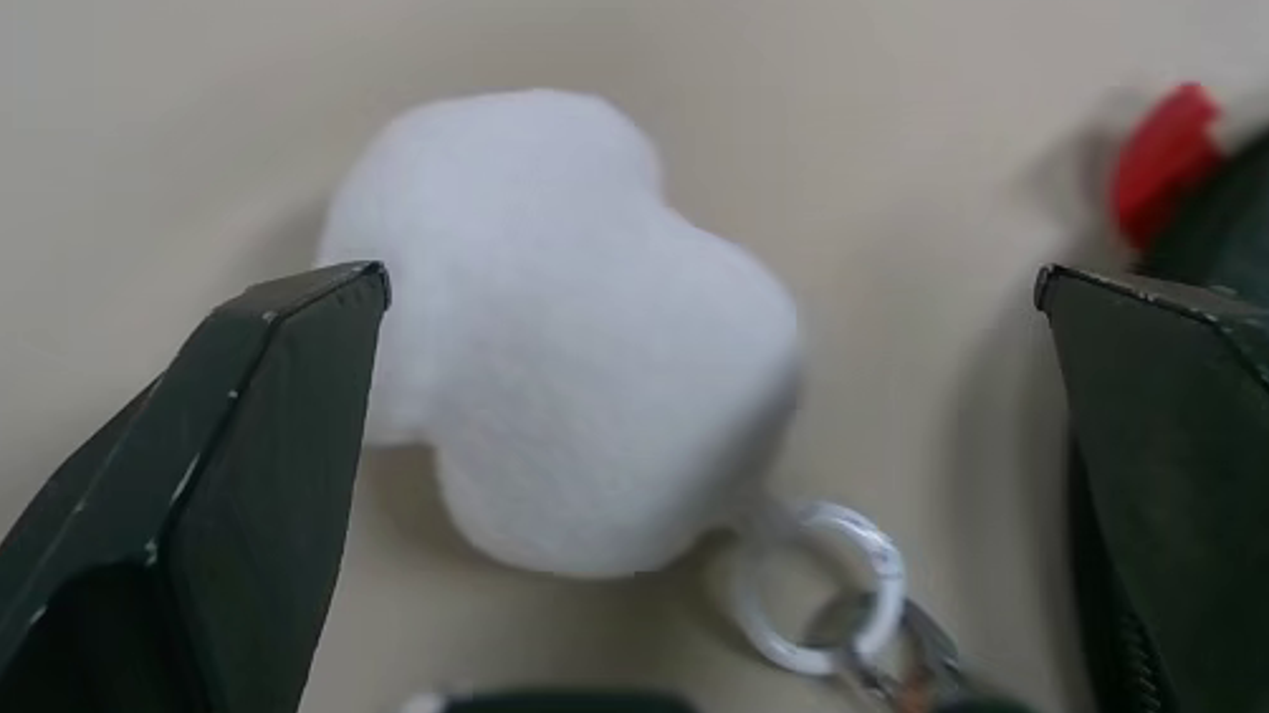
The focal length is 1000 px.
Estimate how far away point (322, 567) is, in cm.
8.1
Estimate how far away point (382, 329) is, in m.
0.111
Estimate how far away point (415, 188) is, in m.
0.109
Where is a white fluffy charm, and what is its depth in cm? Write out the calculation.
Pixel: (562, 329)
Endpoints: (471, 543), (767, 268)
Span in the image = √((767 - 471)² + (543 - 268)²) = 404 px
Actual span ≈ 4.9 cm
Distance = focal length · actual span / span in the image = 1000 · 4.9 / 404 = 12.1 cm
